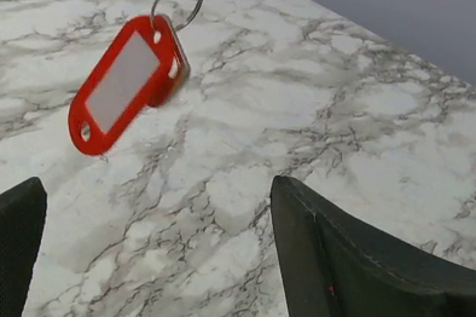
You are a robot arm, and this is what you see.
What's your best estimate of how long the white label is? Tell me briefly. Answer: Around 2.7 cm long.
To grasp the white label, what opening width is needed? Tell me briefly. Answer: About 1.1 cm across.
